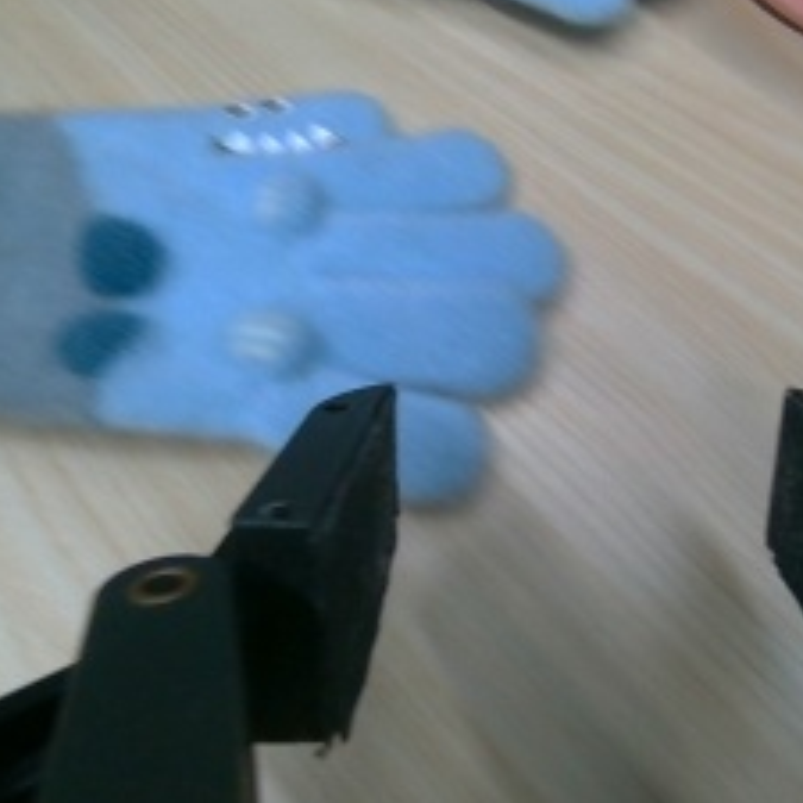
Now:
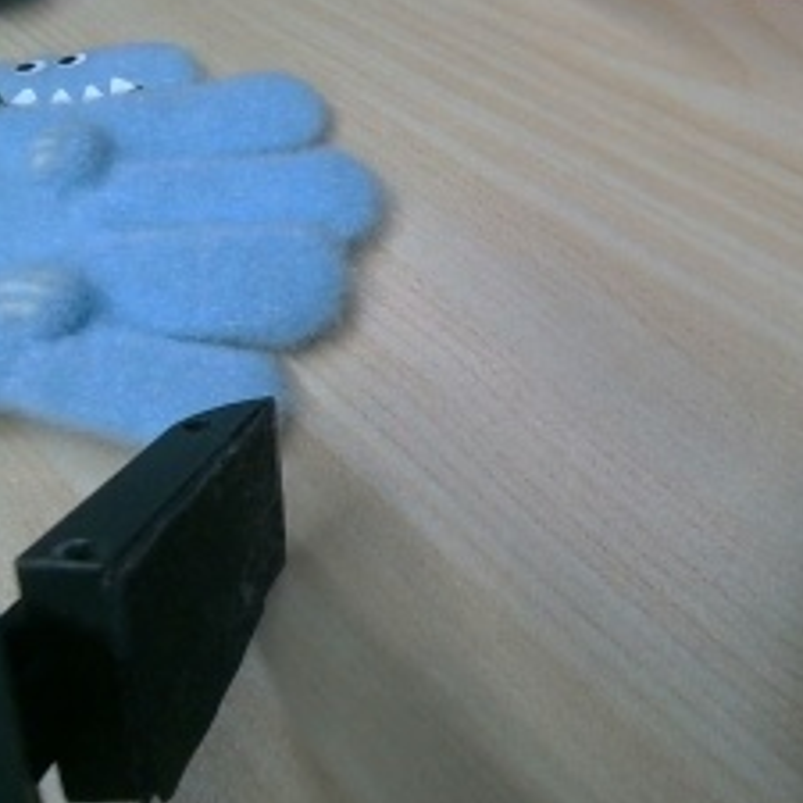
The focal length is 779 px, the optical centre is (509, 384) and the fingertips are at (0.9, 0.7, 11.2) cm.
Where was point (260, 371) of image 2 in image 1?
[460, 419]
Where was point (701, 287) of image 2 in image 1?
out of view
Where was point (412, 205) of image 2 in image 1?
[587, 268]
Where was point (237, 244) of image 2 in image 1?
[439, 298]
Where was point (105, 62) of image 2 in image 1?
[309, 111]
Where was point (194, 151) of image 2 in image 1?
[397, 207]
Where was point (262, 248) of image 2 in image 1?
[460, 303]
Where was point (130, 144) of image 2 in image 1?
[340, 197]
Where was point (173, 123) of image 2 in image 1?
[376, 177]
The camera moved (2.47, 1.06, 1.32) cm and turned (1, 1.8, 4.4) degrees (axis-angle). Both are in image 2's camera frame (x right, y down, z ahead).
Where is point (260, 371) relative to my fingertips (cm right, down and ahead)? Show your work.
Same point in image 1: (460, 419)
Lens distortion: small
Corrected for the turn = (460, 419) rotated by (-1, -1.8, -4.4) degrees = (439, 437)
Shift in x = 439 - 260 = 179 px
Pixels from centre = 439 - 509 = -70 px
Depth = (focal length * move right - pixels from centre * move ahead) / shift = (779 * 2.47 - (-70) * 1.32) / 179 = (1924.13 - (-92.4)) / 179 = 2016.53 / 179 = 11.3 cm
Right of the camera = (x - centre x) * depth / focal length = (260 - 509) * 11.3 / 779 = -3.6 cm
Down from the camera = (y - centre y) * depth / focal length = (371 - 384) * 11.3 / 779 = -0.2 cm
Offset = (right, down, depth) - fingertips = (-3.6, -0.2, 11.3) - (0.9, 0.7, 11.2) = (-4.5, -0.9, 0.1) cm
Between the fingers? maybe
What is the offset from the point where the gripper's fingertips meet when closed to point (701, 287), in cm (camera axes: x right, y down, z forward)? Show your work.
Same point in image 1: out of view, so can't triangulate
Estimated depth: about 12.4 cm
Right of the camera = (x - centre x) * depth / focal length = (701 - 509) * 12.4 / 779 = 3.1 cm
Down from the camera = (y - centre y) * depth / focal length = (287 - 384) * 12.4 / 779 = -1.5 cm
Offset = (right, down, depth) - fingertips = (3.1, -1.5, 12.4) - (0.9, 0.7, 11.2) = (2.2, -2.2, 1.2) cm
Between the fingers? no
